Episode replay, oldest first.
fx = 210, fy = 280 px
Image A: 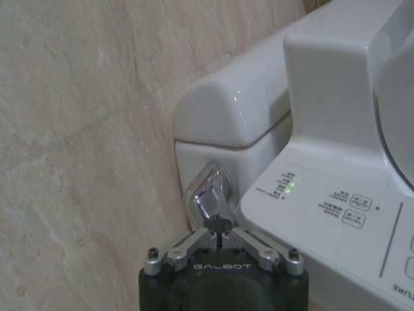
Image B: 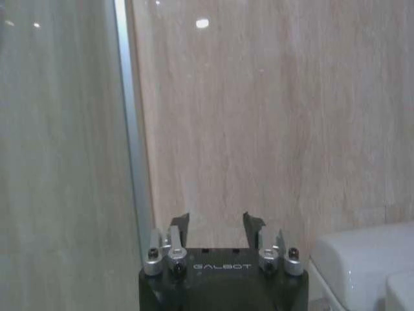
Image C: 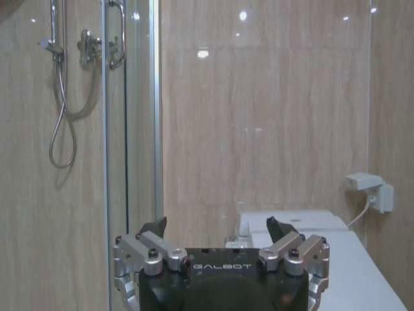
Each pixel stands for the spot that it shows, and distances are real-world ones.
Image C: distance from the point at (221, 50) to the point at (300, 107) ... 0.390 m
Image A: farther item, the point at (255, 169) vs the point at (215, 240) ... the point at (255, 169)
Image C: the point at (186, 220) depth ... 0.927 m
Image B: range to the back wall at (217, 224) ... 0.496 m
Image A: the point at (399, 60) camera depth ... 0.149 m
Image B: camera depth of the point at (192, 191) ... 0.496 m
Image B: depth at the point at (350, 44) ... 0.486 m
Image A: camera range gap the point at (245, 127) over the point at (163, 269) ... 0.145 m
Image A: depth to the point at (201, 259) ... 0.130 m
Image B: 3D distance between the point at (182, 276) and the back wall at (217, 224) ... 0.386 m
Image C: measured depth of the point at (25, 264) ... 0.927 m
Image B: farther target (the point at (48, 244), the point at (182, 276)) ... the point at (48, 244)
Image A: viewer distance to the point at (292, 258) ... 0.120 m
